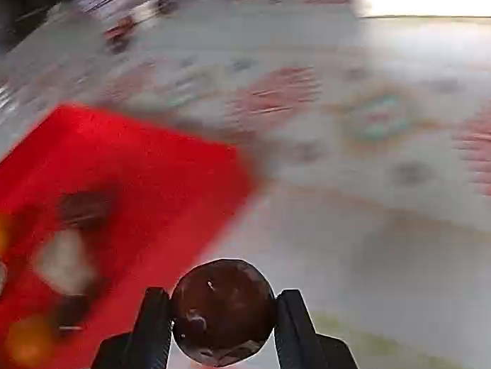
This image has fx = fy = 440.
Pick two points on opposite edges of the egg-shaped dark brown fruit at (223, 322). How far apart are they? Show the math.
True size ≈ 3.0 cm
Edges: (223, 259), (223, 365)
Size in pixels = 365 - 259 = 106 px
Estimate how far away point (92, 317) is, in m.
0.198
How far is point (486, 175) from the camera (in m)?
0.210
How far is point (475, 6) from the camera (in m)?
0.296
